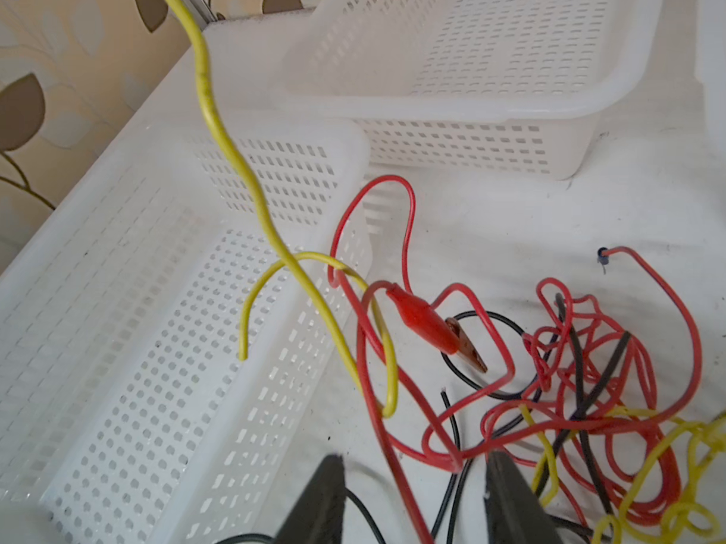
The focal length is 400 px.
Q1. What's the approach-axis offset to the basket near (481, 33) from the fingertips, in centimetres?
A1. 41.0 centimetres

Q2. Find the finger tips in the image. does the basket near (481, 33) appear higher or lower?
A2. higher

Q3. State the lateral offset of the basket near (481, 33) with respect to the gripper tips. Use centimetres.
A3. right by 7.6 centimetres

